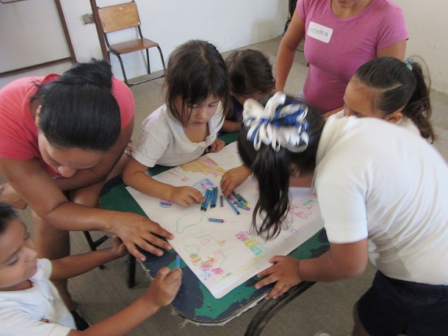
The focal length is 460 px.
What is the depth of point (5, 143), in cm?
98.9
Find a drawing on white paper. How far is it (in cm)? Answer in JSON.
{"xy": [233, 234], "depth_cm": 96.3}
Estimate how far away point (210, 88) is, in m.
1.06
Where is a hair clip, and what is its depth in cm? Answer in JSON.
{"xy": [276, 124], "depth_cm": 76.0}
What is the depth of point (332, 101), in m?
1.46
